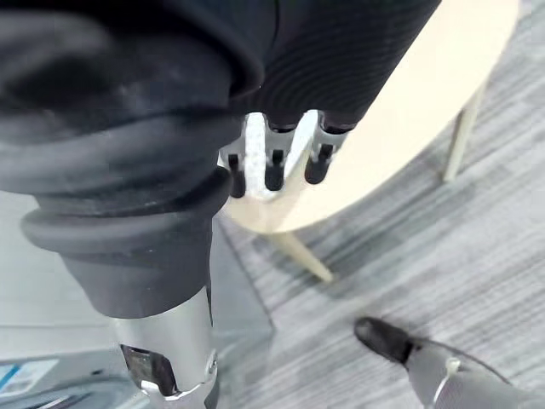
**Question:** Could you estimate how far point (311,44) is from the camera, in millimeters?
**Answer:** 61 millimeters

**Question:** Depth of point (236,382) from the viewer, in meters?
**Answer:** 0.705 meters

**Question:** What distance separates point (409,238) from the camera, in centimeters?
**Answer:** 61.8 centimeters

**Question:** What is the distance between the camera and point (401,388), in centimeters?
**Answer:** 54.8 centimeters

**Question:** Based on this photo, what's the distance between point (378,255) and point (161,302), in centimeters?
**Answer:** 65.0 centimeters

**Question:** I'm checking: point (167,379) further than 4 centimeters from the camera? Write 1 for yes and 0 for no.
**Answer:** 1

